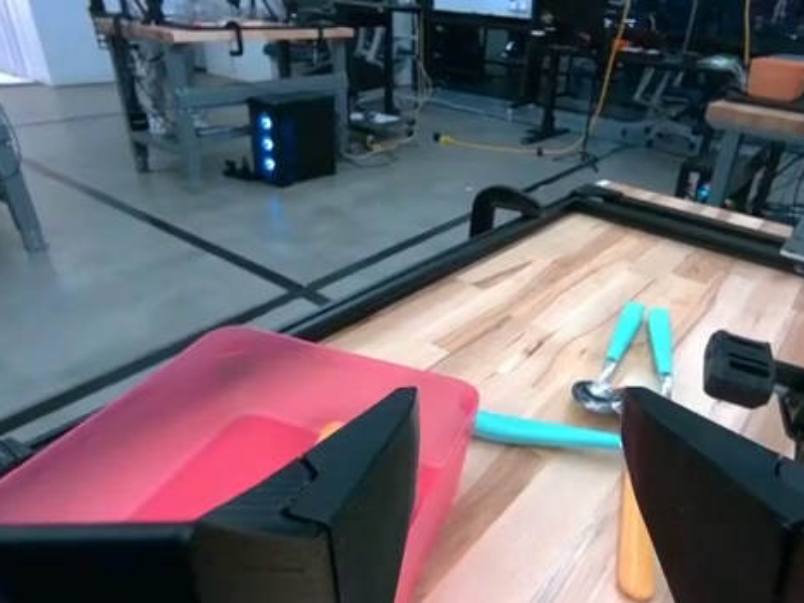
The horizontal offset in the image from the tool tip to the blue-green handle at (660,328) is 7 in right.
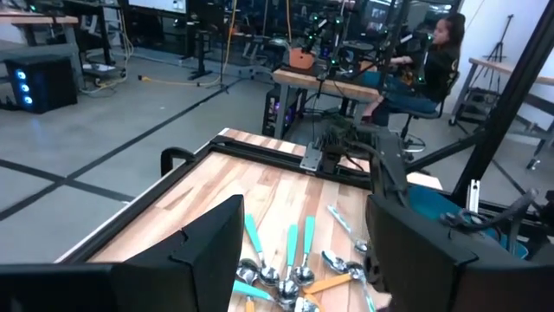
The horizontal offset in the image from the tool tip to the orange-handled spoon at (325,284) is 3 in right.
